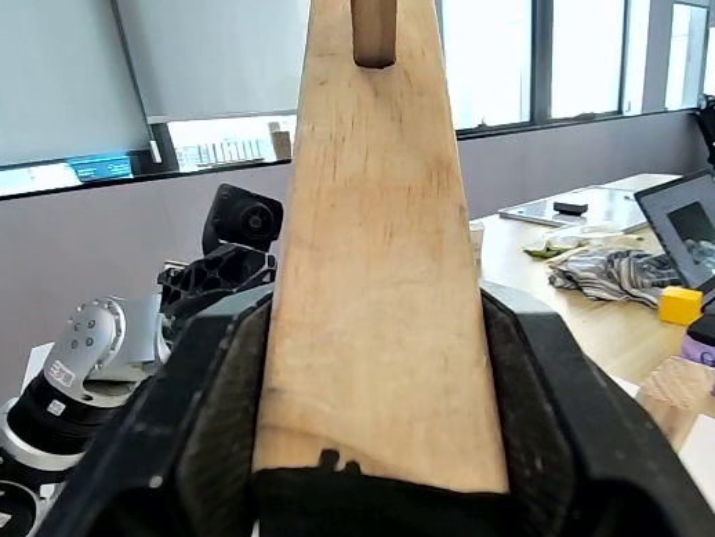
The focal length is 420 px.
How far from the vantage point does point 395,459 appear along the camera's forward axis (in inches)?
2.55

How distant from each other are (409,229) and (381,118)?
0.107 ft

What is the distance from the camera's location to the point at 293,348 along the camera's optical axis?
75 mm

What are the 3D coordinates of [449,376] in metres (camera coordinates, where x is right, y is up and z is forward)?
(0.016, -0.018, 0.071)

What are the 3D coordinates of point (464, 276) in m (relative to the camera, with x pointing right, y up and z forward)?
(0.021, -0.002, 0.082)

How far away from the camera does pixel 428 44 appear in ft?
0.39

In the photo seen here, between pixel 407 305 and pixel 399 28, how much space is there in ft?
0.28

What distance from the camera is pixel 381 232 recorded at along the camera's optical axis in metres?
0.09

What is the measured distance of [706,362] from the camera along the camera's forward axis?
533 mm

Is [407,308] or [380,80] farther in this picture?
[380,80]

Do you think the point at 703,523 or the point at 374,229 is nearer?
the point at 703,523

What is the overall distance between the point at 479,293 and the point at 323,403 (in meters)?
0.04

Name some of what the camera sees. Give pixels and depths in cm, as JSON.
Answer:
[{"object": "loose leg", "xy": [370, 209], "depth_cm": 9.2}]

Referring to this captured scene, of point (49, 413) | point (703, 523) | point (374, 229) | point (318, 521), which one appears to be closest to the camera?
point (703, 523)

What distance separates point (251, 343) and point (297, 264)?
20 mm

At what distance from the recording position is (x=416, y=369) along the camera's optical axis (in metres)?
0.07

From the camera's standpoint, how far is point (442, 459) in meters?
0.06

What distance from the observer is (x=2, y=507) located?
10.60 inches
